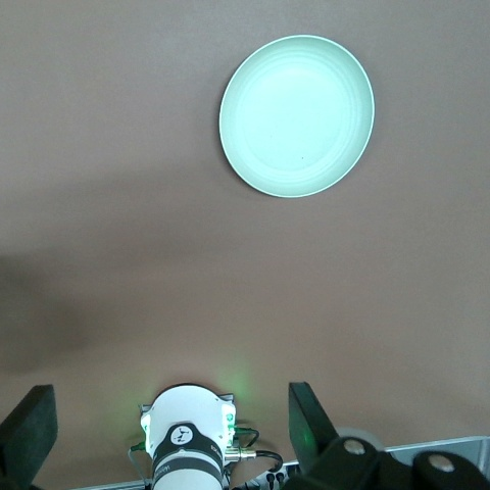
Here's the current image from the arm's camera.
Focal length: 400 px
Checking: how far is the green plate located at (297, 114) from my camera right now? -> roughly 57.6 cm
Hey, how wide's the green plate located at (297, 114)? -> roughly 22.3 cm
